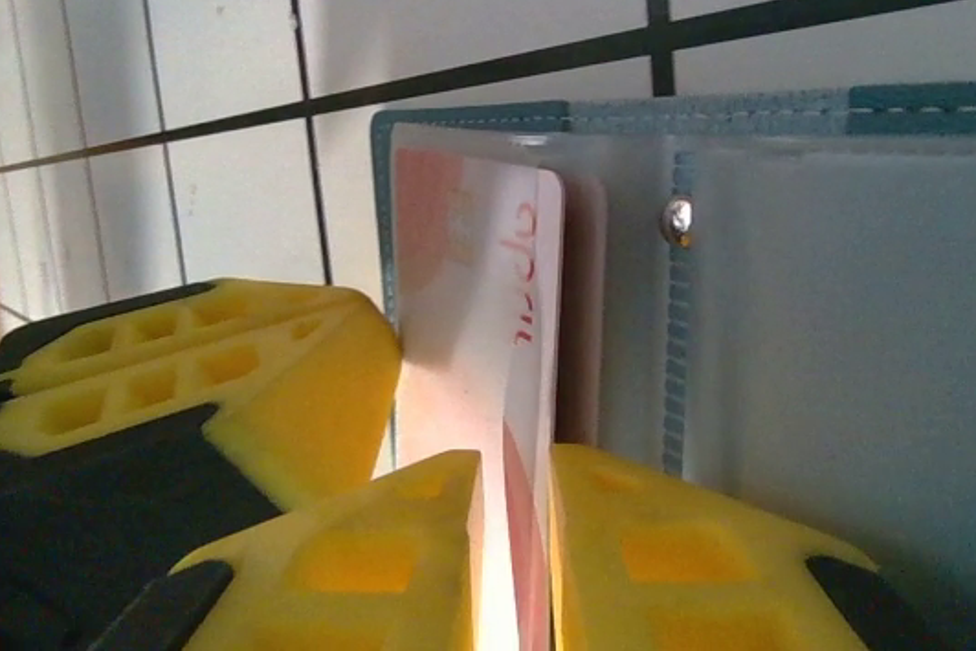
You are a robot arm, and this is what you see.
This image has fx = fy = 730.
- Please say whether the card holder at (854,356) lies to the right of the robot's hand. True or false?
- true
